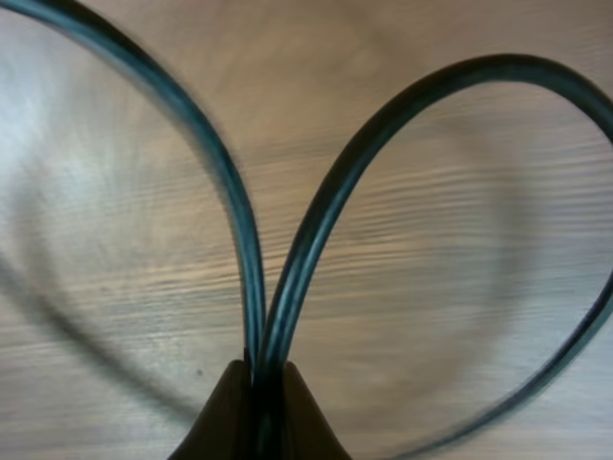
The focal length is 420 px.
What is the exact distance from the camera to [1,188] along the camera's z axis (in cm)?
16.2

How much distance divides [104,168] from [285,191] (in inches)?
2.93

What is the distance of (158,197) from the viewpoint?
165 millimetres

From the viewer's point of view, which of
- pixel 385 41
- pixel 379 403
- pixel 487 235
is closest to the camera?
pixel 385 41

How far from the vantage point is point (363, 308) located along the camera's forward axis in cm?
18.2

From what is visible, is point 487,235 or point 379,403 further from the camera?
point 379,403

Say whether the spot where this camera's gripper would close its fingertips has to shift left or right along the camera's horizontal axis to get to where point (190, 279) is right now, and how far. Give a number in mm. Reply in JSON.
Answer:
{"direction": "left", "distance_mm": 40}

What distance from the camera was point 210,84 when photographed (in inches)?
6.01

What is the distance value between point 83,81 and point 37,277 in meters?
0.090

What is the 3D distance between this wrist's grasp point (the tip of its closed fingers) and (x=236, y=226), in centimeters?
8.4

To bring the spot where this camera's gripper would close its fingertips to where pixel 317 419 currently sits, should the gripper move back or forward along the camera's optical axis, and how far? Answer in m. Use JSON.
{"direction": "back", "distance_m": 0.028}

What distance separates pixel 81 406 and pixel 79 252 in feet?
0.276

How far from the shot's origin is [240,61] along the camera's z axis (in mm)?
150

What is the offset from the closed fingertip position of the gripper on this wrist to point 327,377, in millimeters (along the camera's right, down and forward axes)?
(19, 33, 98)

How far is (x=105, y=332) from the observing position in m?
0.184

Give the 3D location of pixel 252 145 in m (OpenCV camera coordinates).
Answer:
(-0.021, -0.033, 0.160)

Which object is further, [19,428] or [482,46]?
[19,428]

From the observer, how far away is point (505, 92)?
157 mm

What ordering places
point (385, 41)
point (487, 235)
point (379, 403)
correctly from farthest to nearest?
point (379, 403) → point (487, 235) → point (385, 41)

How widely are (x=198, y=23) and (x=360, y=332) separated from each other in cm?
14.1

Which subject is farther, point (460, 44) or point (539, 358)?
point (539, 358)

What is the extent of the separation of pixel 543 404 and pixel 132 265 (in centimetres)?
19.5

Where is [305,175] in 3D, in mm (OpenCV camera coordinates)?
(-1, -21, 164)

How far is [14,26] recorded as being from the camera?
0.144 m

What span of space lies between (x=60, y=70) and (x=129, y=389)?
0.146 meters

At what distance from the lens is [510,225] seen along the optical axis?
17.2 centimetres

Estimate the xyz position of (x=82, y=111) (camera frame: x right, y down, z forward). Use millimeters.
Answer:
(-88, -47, 154)
